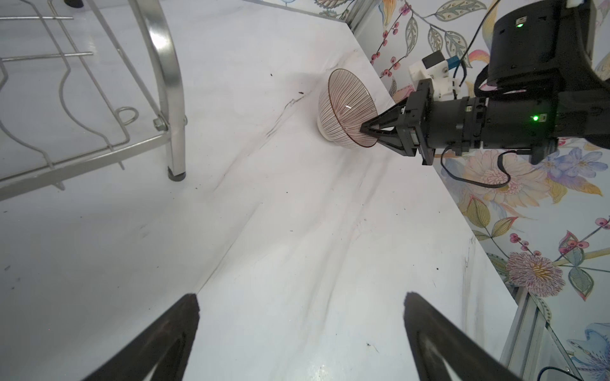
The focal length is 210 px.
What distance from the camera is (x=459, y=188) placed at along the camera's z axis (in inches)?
20.16

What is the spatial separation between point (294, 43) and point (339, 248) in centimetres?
36.9

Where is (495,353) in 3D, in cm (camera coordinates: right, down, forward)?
(30.8, 25.1, 34.1)

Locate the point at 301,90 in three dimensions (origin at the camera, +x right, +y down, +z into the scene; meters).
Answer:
(-0.001, -0.154, 0.372)

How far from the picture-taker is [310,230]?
0.896 feet

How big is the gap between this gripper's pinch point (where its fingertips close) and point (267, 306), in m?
0.14

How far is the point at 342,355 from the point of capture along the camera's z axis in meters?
0.23

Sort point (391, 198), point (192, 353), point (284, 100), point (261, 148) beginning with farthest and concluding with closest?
point (391, 198) > point (284, 100) > point (261, 148) > point (192, 353)

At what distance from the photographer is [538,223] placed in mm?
423

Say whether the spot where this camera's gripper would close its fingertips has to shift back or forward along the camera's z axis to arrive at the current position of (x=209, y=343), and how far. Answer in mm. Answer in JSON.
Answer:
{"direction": "forward", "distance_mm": 92}

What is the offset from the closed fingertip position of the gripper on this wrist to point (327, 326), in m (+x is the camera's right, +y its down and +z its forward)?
(0.028, 0.095, 0.143)

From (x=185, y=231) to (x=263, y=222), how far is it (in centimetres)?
8.1

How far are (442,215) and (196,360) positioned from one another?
44.2cm

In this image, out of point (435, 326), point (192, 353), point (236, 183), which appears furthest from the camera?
point (236, 183)

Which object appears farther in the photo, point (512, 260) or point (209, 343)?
point (512, 260)

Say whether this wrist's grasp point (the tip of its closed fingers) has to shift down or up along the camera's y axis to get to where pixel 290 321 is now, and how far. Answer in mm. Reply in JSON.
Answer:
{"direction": "down", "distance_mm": 81}

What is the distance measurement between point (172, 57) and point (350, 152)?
289mm

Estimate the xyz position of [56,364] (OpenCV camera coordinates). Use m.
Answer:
(-0.166, 0.113, 0.145)

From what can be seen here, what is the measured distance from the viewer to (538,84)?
19.8 centimetres

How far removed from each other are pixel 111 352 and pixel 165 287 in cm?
4.8

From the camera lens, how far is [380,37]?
0.57 metres

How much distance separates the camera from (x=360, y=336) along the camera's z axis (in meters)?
0.25

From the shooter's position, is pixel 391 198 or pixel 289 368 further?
pixel 391 198

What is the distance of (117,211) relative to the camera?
0.19m

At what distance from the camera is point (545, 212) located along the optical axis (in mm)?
412

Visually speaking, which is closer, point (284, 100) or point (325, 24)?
point (284, 100)
